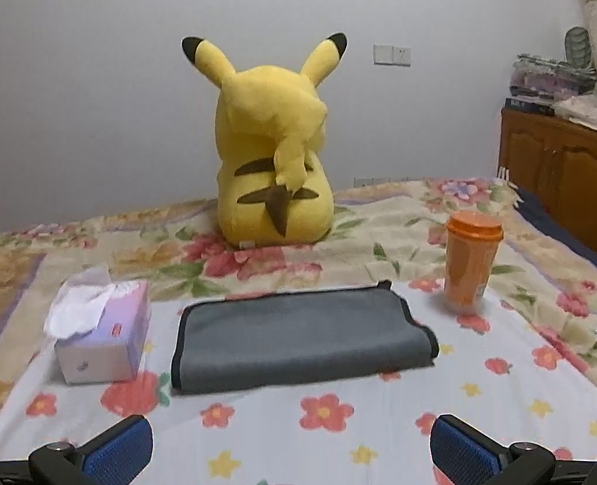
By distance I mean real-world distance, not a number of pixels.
| the point at (415,357) distance from the point at (578,37) | 84 in |
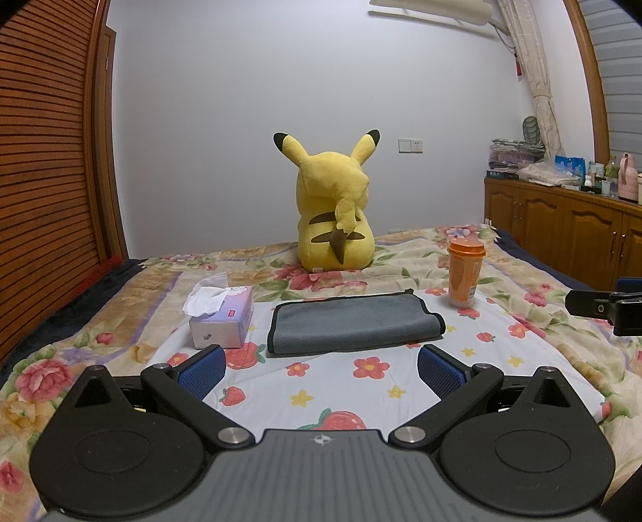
| the point at (185,305) distance from the point at (496,137) | 88 in |
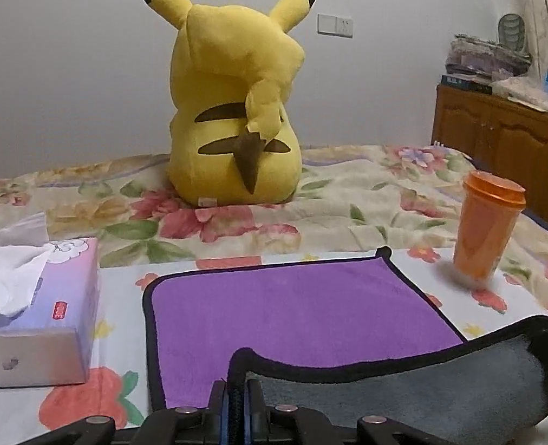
| the point at (166,355) distance from the point at (491,416) | 10 in |
